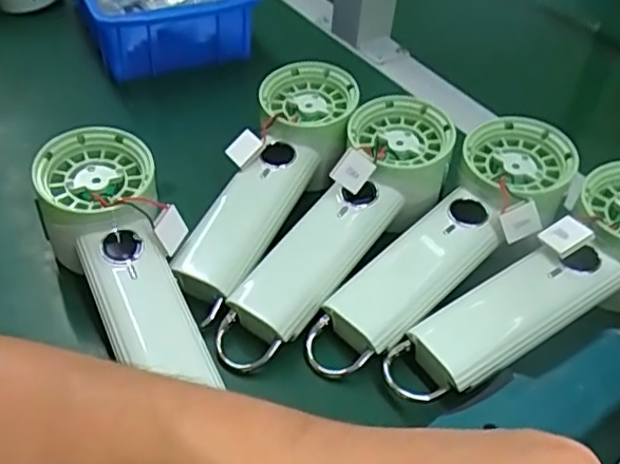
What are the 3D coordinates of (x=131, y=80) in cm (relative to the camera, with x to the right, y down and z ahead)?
(-14.4, -12.2, 50.4)

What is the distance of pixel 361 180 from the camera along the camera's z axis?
35.8 cm

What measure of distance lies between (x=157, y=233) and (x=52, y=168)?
0.073 metres

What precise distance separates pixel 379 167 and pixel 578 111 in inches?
24.85

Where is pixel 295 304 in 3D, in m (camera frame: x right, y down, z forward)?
(-0.008, 0.037, 0.323)

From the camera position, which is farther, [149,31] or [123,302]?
[149,31]

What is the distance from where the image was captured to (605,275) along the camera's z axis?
1.098 feet

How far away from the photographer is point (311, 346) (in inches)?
12.94

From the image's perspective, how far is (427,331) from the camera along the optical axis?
0.322 metres

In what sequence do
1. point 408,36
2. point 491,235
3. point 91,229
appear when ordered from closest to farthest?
point 91,229 < point 491,235 < point 408,36

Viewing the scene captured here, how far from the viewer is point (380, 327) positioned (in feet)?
1.050

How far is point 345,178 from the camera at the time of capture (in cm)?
35.4

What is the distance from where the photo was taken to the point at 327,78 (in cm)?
41.4

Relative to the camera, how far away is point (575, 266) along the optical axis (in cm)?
33.5

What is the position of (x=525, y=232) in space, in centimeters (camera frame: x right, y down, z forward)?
(11.7, 0.0, 35.0)

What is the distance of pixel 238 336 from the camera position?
337mm

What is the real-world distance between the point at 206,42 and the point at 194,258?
0.246 meters

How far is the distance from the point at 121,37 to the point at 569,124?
0.661 metres

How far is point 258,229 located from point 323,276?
47 mm

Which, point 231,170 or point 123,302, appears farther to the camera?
point 231,170

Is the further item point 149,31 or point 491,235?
point 149,31

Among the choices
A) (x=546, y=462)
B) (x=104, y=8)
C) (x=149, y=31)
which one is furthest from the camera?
(x=104, y=8)

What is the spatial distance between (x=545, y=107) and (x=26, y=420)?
82.5 centimetres
